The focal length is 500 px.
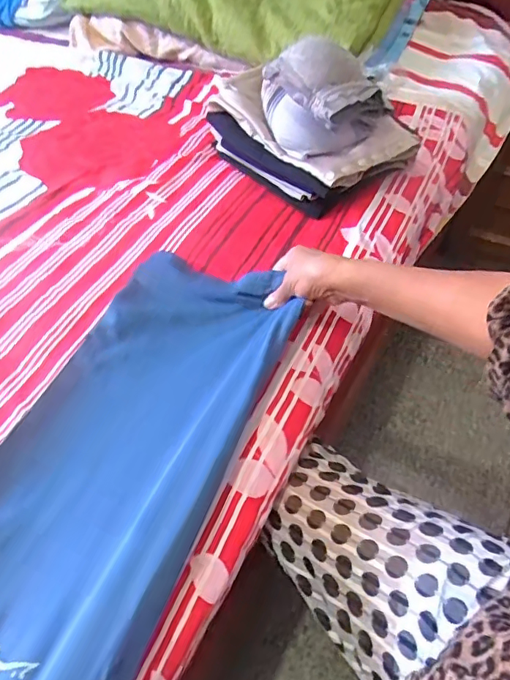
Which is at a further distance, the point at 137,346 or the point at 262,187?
the point at 262,187

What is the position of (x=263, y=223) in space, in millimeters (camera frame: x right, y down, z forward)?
(13, -172, 747)

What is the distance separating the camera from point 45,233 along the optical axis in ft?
2.382

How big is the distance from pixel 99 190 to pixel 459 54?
0.863 meters

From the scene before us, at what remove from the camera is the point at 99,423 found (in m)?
0.528

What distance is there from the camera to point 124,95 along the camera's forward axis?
1013 mm

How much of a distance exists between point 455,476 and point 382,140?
652mm

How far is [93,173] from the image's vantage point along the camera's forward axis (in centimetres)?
83.5

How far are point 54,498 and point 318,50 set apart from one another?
630 millimetres

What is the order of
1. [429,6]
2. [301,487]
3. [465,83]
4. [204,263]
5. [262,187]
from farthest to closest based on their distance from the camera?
[429,6], [465,83], [262,187], [204,263], [301,487]

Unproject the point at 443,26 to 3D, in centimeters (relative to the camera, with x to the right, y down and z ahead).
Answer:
(41.9, -69.8, 113.5)

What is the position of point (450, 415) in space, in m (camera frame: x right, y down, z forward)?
(0.420, 0.162, 1.076)

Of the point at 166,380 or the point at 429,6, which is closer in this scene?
the point at 166,380

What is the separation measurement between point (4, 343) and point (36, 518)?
22.0 cm

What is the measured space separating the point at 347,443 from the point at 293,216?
1.711ft

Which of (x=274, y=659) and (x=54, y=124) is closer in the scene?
(x=274, y=659)

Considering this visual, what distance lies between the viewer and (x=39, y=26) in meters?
1.268

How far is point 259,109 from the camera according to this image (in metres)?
0.780

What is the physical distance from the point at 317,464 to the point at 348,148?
18.43 inches

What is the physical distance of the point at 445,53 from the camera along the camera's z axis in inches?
44.44

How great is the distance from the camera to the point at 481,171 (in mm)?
1030

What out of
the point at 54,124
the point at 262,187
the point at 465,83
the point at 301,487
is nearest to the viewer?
the point at 301,487

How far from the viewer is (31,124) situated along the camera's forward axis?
3.098 ft
